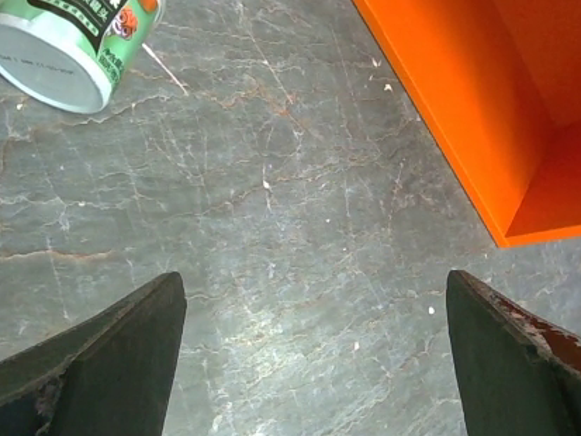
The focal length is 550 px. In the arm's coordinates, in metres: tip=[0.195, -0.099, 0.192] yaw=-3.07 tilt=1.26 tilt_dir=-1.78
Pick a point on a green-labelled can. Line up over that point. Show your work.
Green-labelled can: at (69, 14)
Spot straight below the gripper: (79, 317)
Gap right in the picture ≈ -0.041 m
Gap up in the picture ≈ 0.127 m
Picture right, in the arm's axes = (cos(yaw), sin(yaw)) = (cos(-3.07), sin(-3.07)) = (-0.997, -0.072)
Picture up, in the arm's axes = (-sin(yaw), cos(yaw)) = (0.072, -0.997)
Move = gap right × picture right + gap up × picture up = -0.041 × (-0.997, -0.072) + 0.127 × (0.072, -0.997) = (0.050, -0.124) m
New position = tip + move = (0.195, -0.099) + (0.050, -0.124) = (0.245, -0.223) m
Distance to move = √(0.050² + (-0.124)²) = 0.134 m
Lined up to begin with (within 0.02 m)? 0.134 ≥ 0.02, so no
